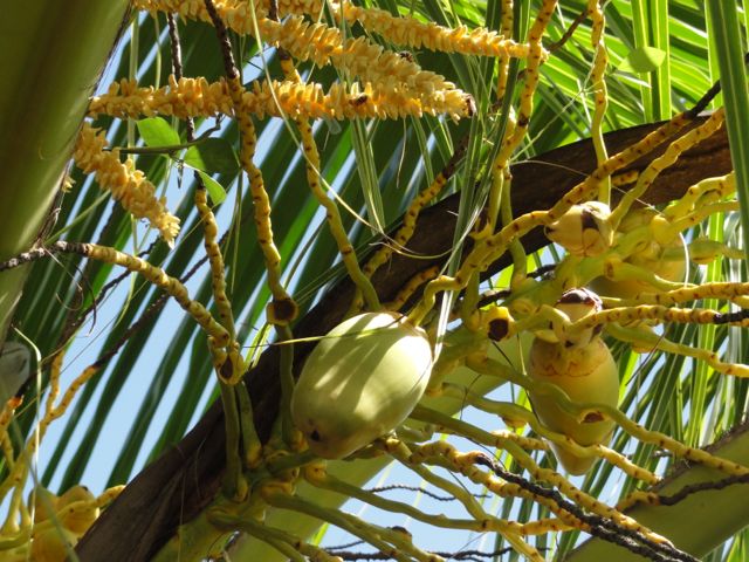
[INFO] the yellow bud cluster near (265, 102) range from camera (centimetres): 119.5
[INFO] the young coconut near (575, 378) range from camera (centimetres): 149.9
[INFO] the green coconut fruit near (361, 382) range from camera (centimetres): 127.3
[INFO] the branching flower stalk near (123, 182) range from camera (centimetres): 118.1
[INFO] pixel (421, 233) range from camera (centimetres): 156.6
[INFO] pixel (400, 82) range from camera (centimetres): 116.1
